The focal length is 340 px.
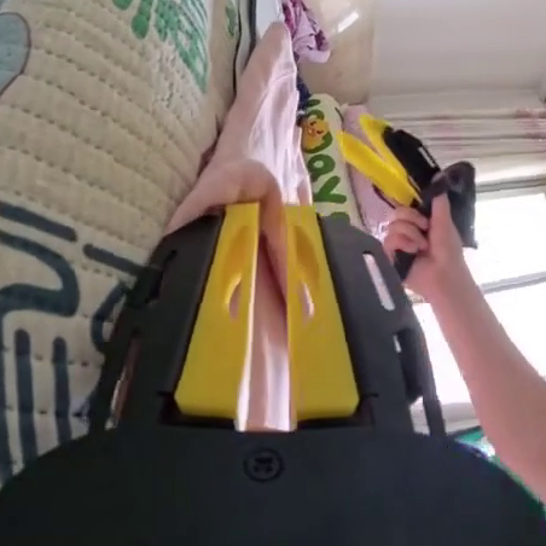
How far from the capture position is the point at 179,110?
0.501 ft

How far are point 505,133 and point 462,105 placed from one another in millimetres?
458

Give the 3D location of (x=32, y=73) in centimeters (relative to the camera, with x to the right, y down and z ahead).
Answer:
(-8.7, -6.6, 8.8)

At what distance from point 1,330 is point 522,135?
3038 millimetres

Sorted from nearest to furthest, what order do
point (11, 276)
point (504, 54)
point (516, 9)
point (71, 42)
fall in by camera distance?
point (11, 276)
point (71, 42)
point (516, 9)
point (504, 54)

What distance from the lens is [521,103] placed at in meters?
2.257

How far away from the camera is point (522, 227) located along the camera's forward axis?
7.422 ft

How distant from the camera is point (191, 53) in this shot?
0.172 m

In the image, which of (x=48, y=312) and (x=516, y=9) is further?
(x=516, y=9)

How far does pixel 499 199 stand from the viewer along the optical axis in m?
2.364

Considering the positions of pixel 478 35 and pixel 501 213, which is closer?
pixel 478 35

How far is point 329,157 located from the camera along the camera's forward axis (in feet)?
5.381

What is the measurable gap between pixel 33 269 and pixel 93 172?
4.0 centimetres

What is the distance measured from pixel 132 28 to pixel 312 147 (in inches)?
65.76

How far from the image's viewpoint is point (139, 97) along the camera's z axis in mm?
125

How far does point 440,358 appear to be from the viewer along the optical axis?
6.857 feet

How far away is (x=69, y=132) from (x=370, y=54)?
2.631 m

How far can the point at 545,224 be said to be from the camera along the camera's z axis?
7.300 feet

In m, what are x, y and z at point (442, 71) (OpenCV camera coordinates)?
(1.410, -1.569, 2.222)

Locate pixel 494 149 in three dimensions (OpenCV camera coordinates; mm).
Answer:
(1672, -846, 2098)

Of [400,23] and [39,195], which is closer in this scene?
[39,195]

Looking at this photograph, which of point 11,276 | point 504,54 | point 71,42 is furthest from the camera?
point 504,54

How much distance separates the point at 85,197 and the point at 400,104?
113.39 inches
